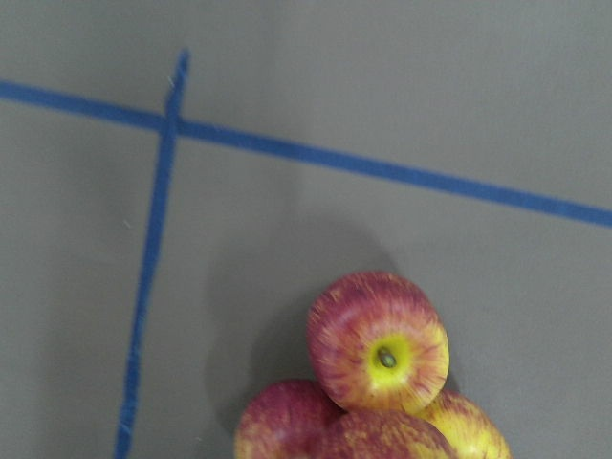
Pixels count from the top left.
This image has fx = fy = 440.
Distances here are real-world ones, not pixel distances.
The vector from point 67,318 to point 58,47 has a length of 0.15 meters.
From where the picture was taken, point 330,309 is about 0.20 meters away.
As far as I can tell, point 58,47 is 0.24 meters from the camera.
Point 53,40 is at a depth of 0.24 meters.
In camera coordinates, point 141,218 has a depth of 0.25 meters.
